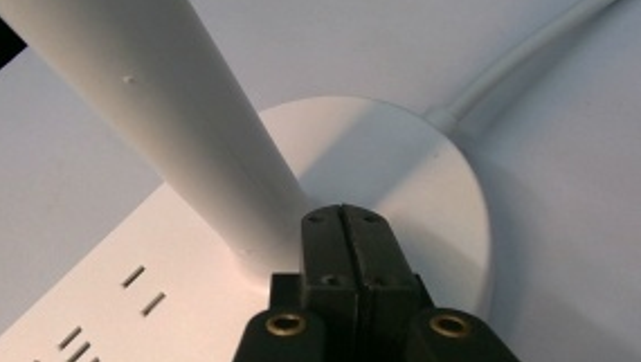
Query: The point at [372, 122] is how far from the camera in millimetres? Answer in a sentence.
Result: The depth is 144 millimeters.
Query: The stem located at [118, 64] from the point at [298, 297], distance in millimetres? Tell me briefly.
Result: About 46 millimeters apart.
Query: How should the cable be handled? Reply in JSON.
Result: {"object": "cable", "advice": "Avoid pulling or sharply bending it, and keep it clear of the gripper."}
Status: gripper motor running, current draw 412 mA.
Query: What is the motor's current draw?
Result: 412 mA
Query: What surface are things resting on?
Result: They rest on a plain, pale, smooth surface.
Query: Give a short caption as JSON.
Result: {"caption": "A black gripper in front of a white post on a rounded base"}
